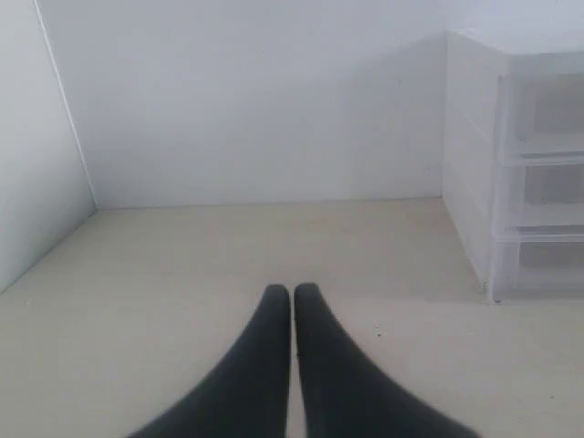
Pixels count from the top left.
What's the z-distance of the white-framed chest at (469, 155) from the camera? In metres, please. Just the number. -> 0.430
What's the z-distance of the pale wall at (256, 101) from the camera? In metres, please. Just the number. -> 0.562
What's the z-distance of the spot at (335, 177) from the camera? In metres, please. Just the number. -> 0.593
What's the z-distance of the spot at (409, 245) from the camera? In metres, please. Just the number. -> 0.493
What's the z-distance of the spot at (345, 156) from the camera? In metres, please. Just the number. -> 0.579
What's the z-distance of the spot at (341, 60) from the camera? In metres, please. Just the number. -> 0.528
